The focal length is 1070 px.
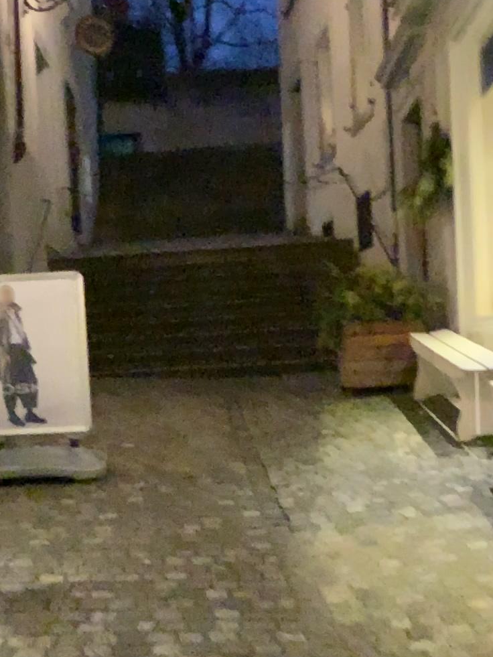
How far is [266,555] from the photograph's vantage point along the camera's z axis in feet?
14.0

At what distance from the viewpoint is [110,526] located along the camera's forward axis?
473cm

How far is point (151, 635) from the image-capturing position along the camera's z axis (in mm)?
3370

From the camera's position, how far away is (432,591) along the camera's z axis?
371cm
